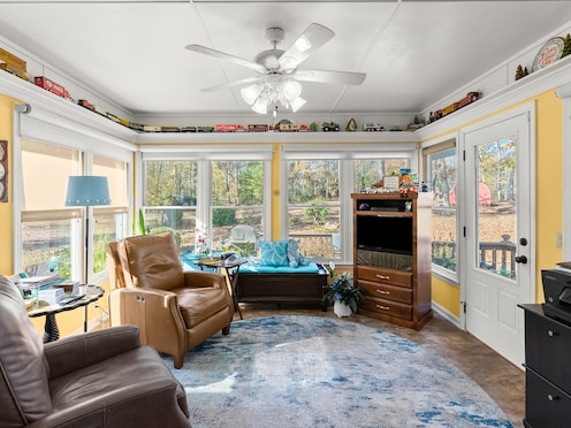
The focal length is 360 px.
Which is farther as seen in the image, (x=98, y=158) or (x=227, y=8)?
(x=98, y=158)

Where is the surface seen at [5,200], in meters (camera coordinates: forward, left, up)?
(2.55, 2.03, 0.09)

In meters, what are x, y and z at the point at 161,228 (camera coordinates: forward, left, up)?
(4.81, 1.68, -0.20)

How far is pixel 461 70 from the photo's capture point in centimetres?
325

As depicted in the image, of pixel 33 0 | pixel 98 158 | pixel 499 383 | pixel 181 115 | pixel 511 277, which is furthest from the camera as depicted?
pixel 181 115

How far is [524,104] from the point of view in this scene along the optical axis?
2.87m

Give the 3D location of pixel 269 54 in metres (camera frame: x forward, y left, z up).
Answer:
(2.18, 0.10, 0.96)

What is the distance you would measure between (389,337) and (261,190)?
2.43 metres

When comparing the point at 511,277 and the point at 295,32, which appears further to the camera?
the point at 511,277

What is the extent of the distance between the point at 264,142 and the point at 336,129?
944mm

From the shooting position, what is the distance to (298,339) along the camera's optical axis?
3.32 meters

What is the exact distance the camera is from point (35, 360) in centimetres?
127

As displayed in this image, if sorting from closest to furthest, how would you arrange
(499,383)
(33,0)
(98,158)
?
1. (33,0)
2. (499,383)
3. (98,158)

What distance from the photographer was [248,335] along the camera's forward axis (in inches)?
135

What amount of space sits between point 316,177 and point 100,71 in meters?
2.74

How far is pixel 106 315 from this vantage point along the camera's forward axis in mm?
3850

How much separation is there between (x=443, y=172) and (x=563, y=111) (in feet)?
5.63

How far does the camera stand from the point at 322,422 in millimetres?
2044

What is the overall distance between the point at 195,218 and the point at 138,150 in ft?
3.74

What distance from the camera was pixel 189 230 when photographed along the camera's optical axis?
190 inches

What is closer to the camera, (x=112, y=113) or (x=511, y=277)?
(x=511, y=277)

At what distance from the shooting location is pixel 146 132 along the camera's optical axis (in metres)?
4.59

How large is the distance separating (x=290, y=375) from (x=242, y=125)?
123 inches
